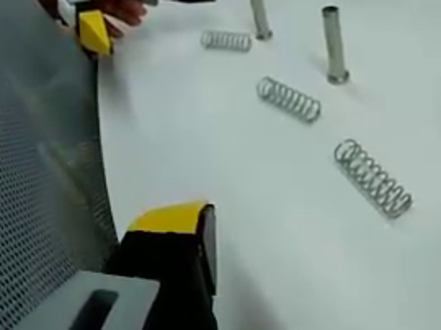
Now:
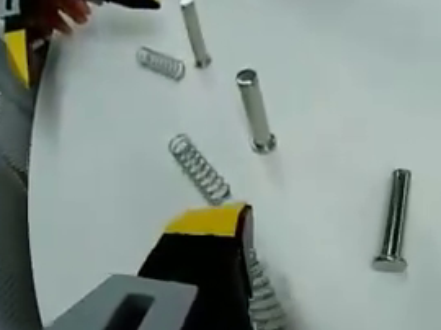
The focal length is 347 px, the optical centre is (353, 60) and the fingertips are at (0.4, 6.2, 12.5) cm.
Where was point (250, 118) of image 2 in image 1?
[330, 51]
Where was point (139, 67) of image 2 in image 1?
[204, 49]
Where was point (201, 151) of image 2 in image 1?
[289, 85]
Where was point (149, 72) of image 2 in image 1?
[214, 51]
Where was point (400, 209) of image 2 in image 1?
out of view
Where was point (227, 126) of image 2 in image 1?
[303, 71]
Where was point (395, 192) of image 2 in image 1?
out of view
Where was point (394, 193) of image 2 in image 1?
out of view
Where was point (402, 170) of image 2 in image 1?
out of view
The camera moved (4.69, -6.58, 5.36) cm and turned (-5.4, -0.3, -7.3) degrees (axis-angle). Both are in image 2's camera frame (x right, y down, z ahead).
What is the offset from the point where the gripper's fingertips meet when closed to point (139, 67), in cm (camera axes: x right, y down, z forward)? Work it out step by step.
Same point in image 1: (204, 49)
Lens distortion: too large to triangulate
Estimated depth ~ 26.7 cm
Right of the camera ~ -19.0 cm
Down from the camera ~ 0.7 cm
From the fingertips = (right, down, depth) - fingertips = (-19.0, 0.7, 26.7) - (0.4, 6.2, 12.5) = (-19.4, -5.5, 14.2) cm
Between the fingers? no
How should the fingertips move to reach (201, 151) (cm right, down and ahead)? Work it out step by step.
Same point in image 1: (289, 85)
Lens distortion: too large to triangulate
Estimated depth ~ 20.3 cm
Right of the camera ~ -9.8 cm
Down from the camera ~ 5.9 cm
From the fingertips = (right, down, depth) - fingertips = (-9.8, 5.9, 20.3) - (0.4, 6.2, 12.5) = (-10.2, -0.3, 7.8) cm
Between the fingers? no
